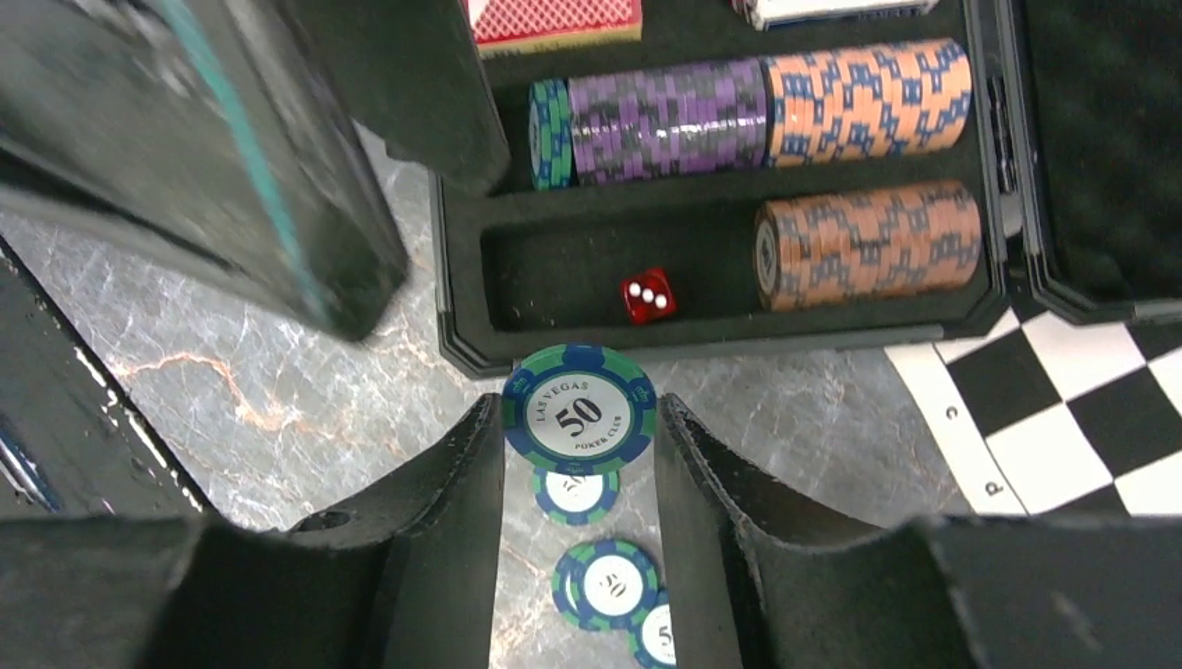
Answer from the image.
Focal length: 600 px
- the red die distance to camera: 0.23 m
